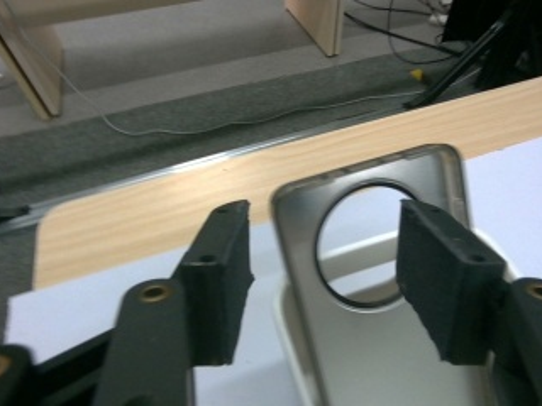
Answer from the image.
(1) Which is the more faraway one, the case near (x=378, y=285) or the point at (x=270, y=295)? Reply in plain English.
Solution: Comparing the case near (x=378, y=285) with the point at (x=270, y=295), the object at greater depth is the point at (x=270, y=295).
(2) If I'm looking through this camera, how far away is the point at (x=365, y=148)? Reply in plain English.
Solution: The image puts the point at (x=365, y=148) at a depth of 35.7 centimeters.
(3) Looking at this photo, what's the depth of the point at (x=388, y=21)? Reply in plain English.
Solution: The point at (x=388, y=21) has a depth from the camera of 185.2 centimeters.
(4) In this image, is the point at (x=139, y=132) over 230 centimeters away from the camera? Reply YES or NO.
Solution: NO
